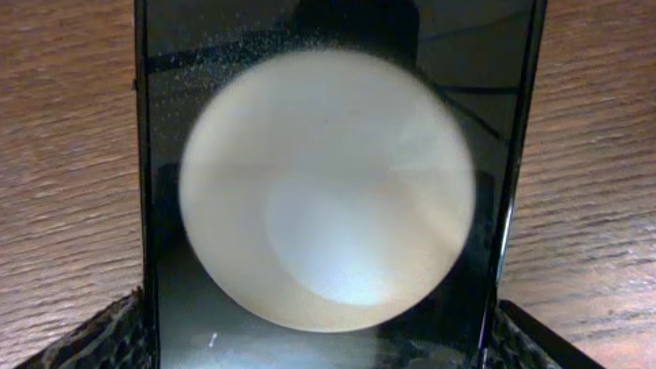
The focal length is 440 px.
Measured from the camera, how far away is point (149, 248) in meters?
0.090

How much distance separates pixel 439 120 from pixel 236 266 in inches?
1.92

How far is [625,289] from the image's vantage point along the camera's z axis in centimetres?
9.6

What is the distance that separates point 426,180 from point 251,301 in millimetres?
43

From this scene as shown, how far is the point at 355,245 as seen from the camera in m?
0.087

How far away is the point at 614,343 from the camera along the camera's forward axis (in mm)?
99

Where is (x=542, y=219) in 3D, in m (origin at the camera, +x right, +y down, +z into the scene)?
(0.044, 0.007, 0.092)

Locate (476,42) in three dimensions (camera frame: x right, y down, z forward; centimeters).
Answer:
(2.8, -2.6, 8.2)

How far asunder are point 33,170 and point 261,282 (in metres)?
0.053

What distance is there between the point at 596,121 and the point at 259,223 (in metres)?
0.069

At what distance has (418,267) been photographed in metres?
0.089

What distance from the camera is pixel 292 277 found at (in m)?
0.089

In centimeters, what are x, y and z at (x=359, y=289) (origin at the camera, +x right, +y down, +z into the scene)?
(0.6, 2.1, 9.0)

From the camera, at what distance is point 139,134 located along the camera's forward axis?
87 millimetres

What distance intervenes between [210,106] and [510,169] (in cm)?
6.0

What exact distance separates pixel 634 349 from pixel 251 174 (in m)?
0.093

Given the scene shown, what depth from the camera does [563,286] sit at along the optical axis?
0.096 meters

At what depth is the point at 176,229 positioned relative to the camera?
0.289 feet
